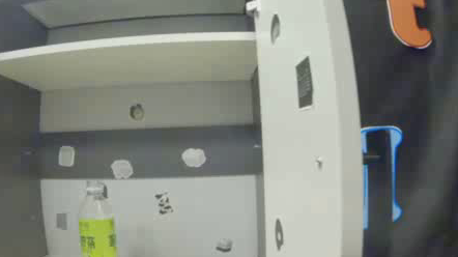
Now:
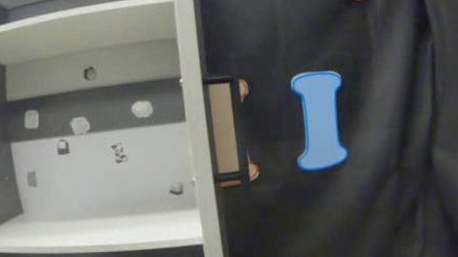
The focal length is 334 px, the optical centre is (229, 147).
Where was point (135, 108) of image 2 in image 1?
[186, 155]
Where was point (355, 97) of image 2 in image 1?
[415, 154]
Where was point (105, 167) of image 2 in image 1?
[146, 217]
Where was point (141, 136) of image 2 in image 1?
[190, 187]
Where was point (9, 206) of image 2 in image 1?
[34, 249]
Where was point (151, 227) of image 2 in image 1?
out of view
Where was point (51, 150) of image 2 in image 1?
[86, 193]
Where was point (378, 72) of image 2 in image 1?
[437, 125]
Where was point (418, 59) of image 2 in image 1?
out of view
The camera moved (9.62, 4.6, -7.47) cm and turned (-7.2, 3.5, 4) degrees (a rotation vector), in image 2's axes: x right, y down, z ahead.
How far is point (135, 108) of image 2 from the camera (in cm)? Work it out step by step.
Match in image 1: (186, 155)
Lens distortion: too large to triangulate
Estimated depth ≈ 82.9 cm
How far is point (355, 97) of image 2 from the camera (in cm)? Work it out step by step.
Match in image 1: (415, 154)
Lens distortion: too large to triangulate
Estimated depth ≈ 100.1 cm
